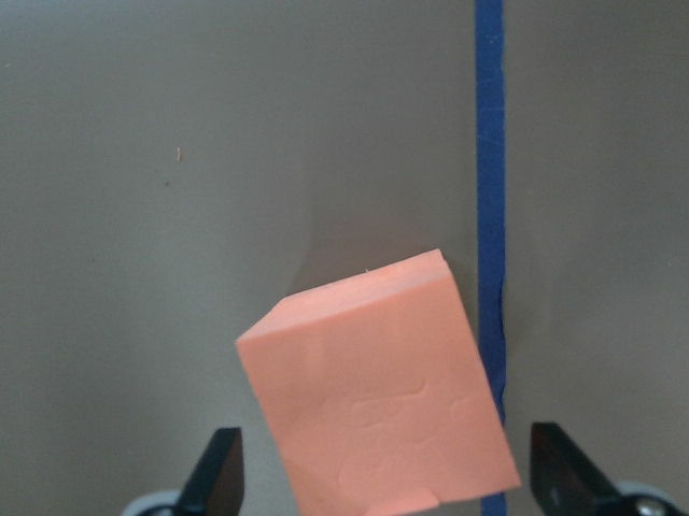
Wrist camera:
Query: Camera-to-orange block range, in centimetres?
Result: 13.3 centimetres
Query: The orange block sideways from the fingers: how far, in centimetres?
Result: left 0.6 centimetres
Query: The orange block: does the gripper go up or down in its camera picture to point straight at it?
Result: up
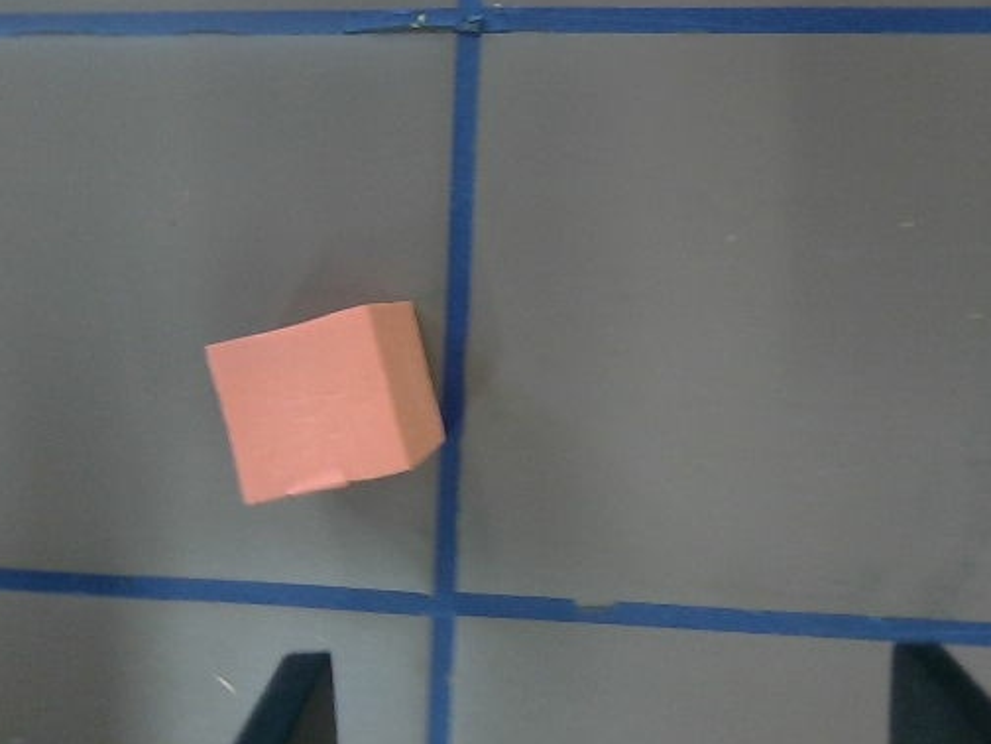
Query: Camera-to-orange block range, in centimetres?
Result: 31.7 centimetres
Query: The orange block sideways from the fingers: how far, in centimetres?
Result: left 8.7 centimetres
Query: The orange block: does the gripper go up or down in its camera picture to point straight at it?
Result: up
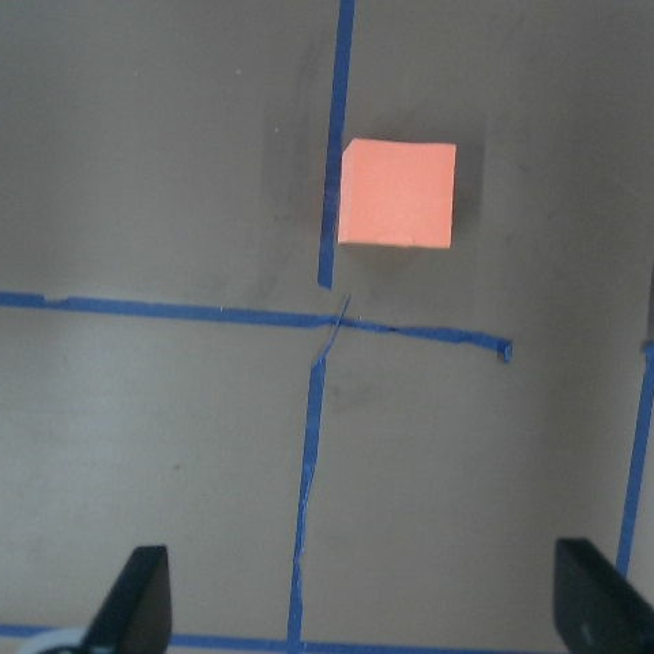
Query: Camera-to-orange block range, in centimetres?
Result: 37.1 centimetres
Query: The orange block sideways from the fingers: how far, in centimetres?
Result: right 3.7 centimetres
Query: The orange block: does the gripper go up or down in its camera picture to point straight at it?
Result: up
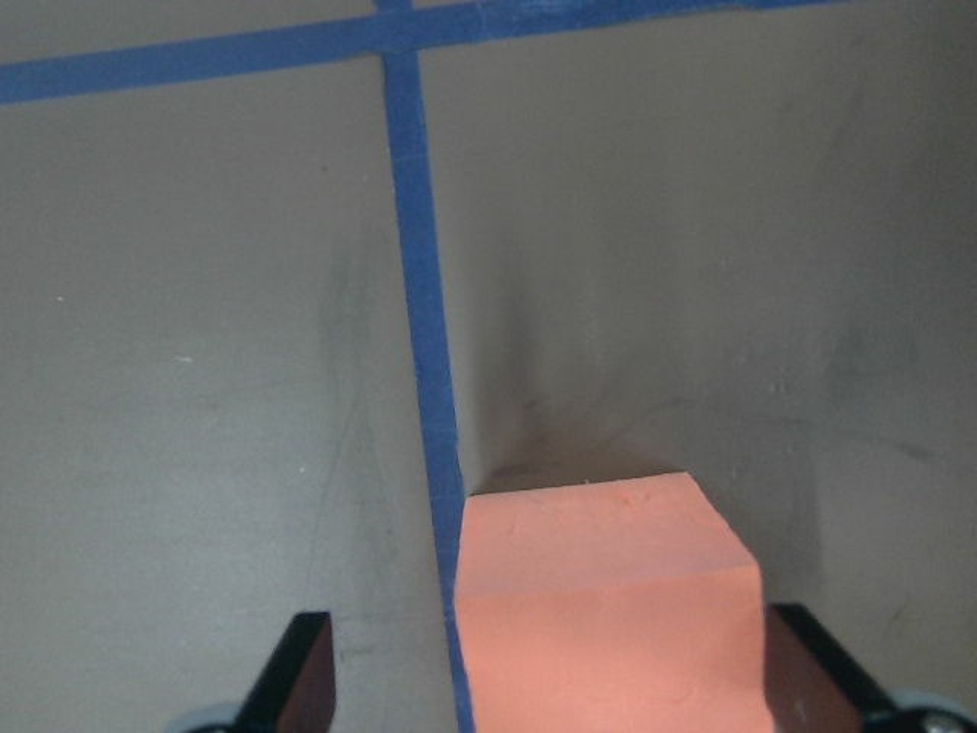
Query: Camera-to-orange block range, in centimetres?
Result: 14.2 centimetres
Query: The orange block sideways from the fingers: how far, in centimetres?
Result: right 1.2 centimetres
Query: The orange block: does the gripper go up or down in its camera picture to point straight at it?
Result: up
